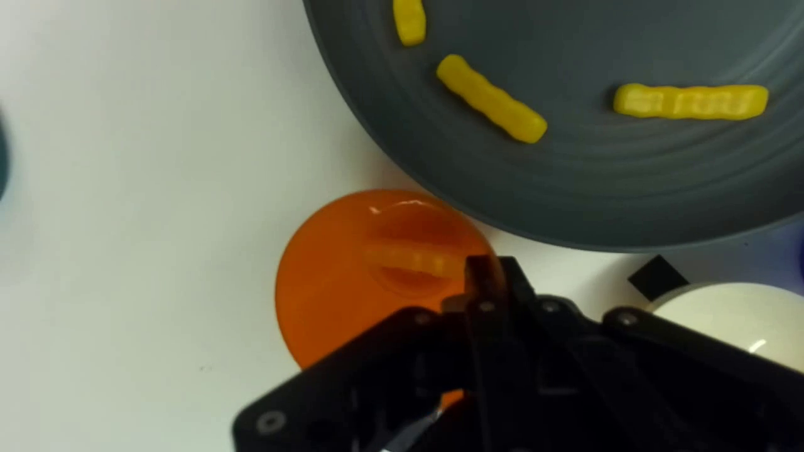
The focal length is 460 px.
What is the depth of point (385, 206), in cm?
17.1
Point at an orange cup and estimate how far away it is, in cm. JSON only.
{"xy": [346, 288], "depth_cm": 17.0}
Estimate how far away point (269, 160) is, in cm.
23.4
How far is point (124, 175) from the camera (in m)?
0.252
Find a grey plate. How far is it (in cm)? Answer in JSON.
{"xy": [584, 56], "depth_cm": 19.3}
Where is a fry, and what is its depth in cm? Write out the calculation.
Location: (410, 25)
Endpoints: (395, 23), (426, 23)
Size in pixels = 426 - 395 = 31 px
Actual size ≈ 1.3 cm
Depth = focal length × actual size / size in pixels = 460 × 1.3 / 31 = 19.3 cm
